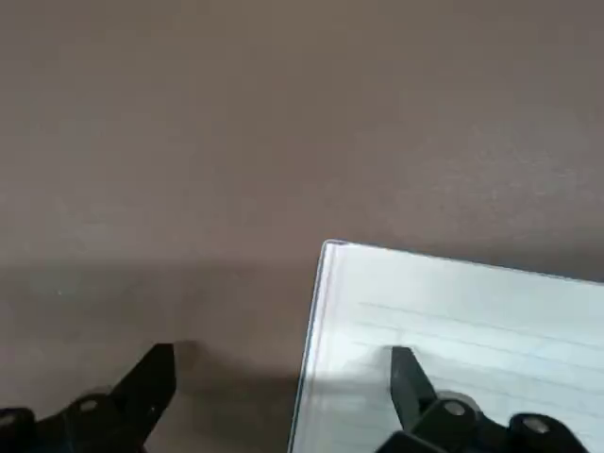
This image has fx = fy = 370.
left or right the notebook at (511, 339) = right
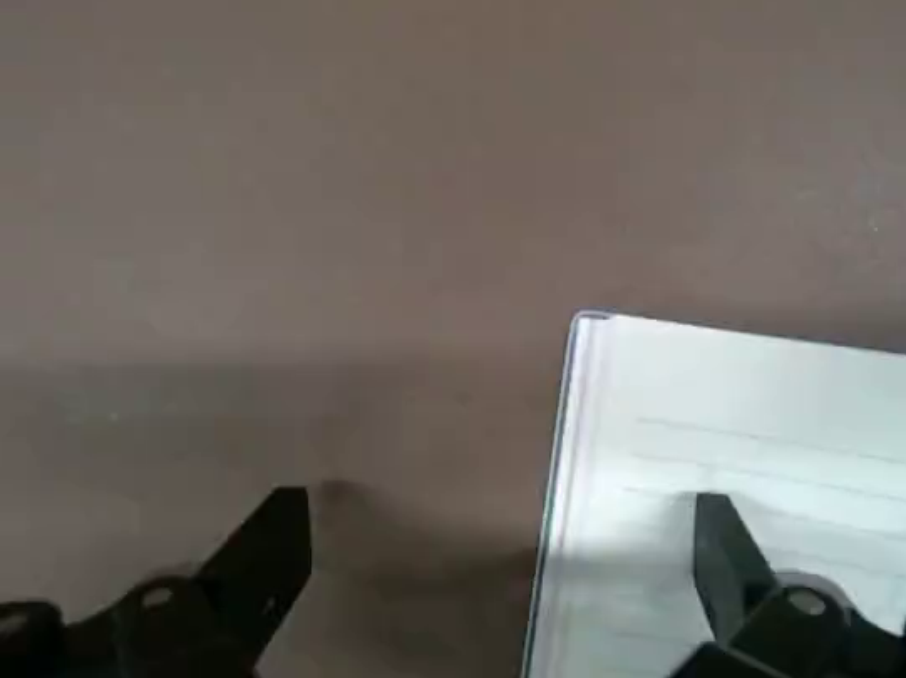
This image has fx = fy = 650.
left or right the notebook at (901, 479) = right
